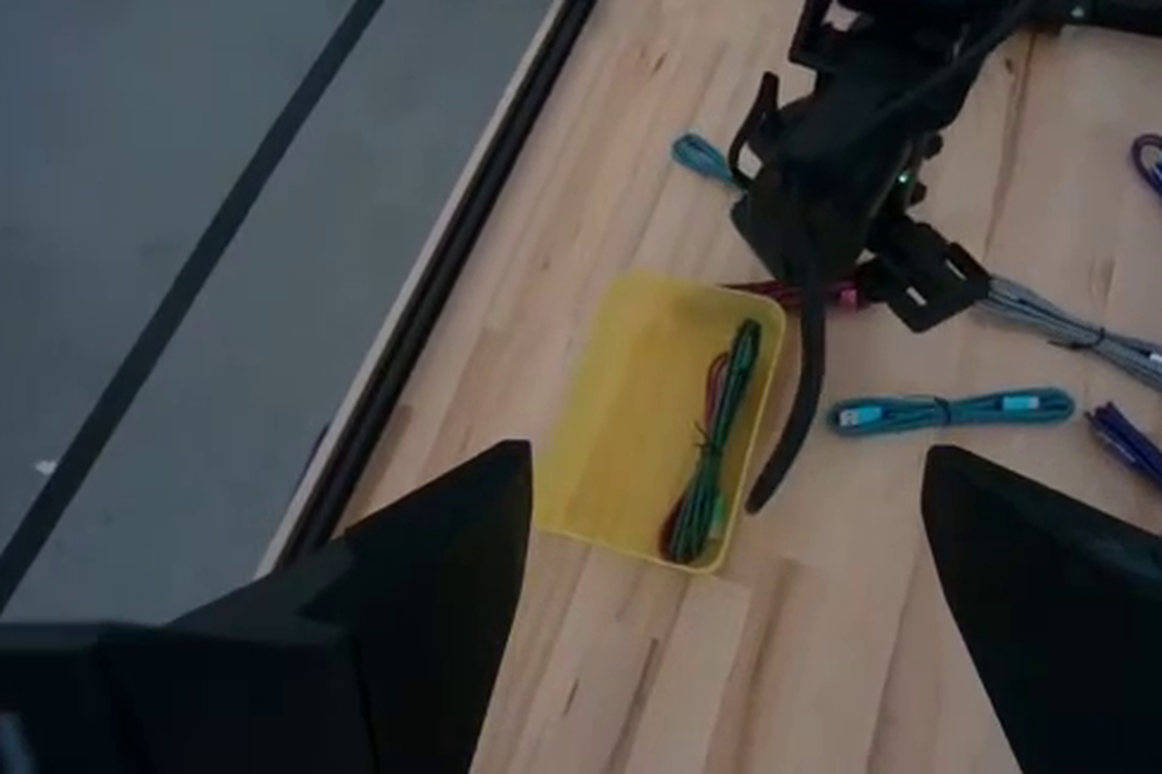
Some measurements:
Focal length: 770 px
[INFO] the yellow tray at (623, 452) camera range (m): 0.550
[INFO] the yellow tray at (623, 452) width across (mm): 137
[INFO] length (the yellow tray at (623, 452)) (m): 0.203
